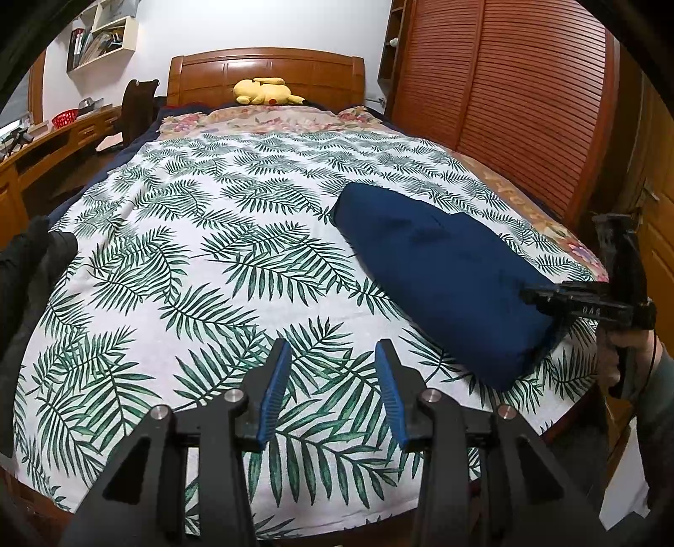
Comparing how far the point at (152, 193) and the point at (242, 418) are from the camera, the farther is the point at (152, 193).
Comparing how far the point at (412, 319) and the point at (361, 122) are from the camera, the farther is the point at (361, 122).
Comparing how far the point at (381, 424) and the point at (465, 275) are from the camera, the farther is the point at (465, 275).
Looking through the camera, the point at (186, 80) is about 117 cm away.
